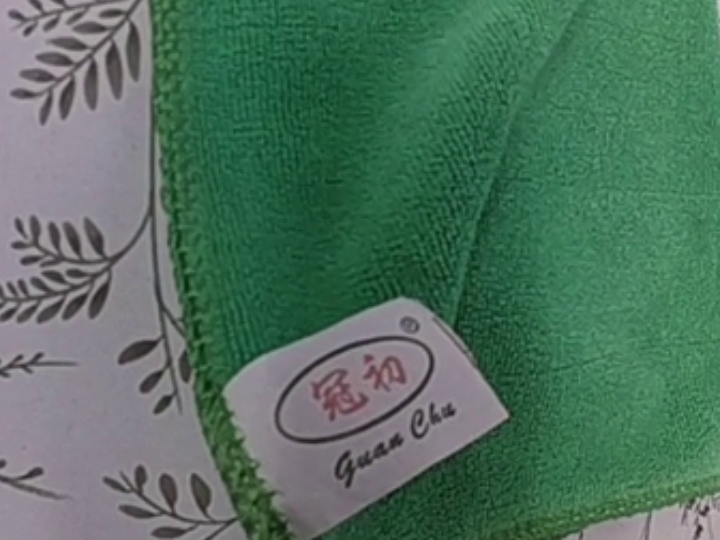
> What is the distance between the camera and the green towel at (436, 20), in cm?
Its depth is about 13.3 centimetres.
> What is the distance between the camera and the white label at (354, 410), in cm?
Its depth is about 11.7 centimetres.
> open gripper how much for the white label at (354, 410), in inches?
Close to 1.6 inches.
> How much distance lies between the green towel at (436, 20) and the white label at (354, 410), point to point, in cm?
About 7.3 centimetres apart.
